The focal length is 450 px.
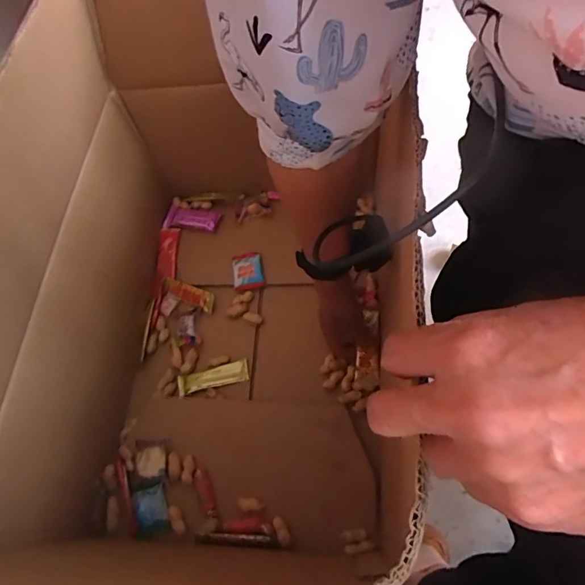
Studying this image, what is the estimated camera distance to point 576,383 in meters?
0.14

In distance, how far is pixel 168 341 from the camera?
0.69 meters

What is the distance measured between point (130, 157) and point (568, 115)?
0.62m

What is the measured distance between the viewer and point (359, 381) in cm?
61.9

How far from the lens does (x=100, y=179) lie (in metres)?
0.60

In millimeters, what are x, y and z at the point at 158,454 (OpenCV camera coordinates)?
(-174, 211, 591)

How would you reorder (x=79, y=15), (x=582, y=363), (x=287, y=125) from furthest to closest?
(x=79, y=15) > (x=287, y=125) > (x=582, y=363)

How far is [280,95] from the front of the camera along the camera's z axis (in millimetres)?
255

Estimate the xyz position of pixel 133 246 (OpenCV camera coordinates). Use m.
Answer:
(-0.245, -0.070, 0.698)

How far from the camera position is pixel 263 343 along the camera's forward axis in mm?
675

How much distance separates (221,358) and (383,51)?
516 millimetres

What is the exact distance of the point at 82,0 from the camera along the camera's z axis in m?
0.48

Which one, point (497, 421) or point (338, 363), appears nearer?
point (497, 421)

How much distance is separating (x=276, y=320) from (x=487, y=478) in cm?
52.9

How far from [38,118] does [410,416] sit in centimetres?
44.5

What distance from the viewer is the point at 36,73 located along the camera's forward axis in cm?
42.1

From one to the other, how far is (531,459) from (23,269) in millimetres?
467

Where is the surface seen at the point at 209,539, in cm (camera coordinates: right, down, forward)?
(-10.3, 30.5, 56.0)

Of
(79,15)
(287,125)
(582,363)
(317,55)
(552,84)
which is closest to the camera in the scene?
(582,363)

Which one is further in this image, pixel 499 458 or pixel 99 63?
pixel 99 63

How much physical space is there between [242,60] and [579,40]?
168 mm

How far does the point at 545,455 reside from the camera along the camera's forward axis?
0.15 meters

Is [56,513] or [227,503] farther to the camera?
[227,503]
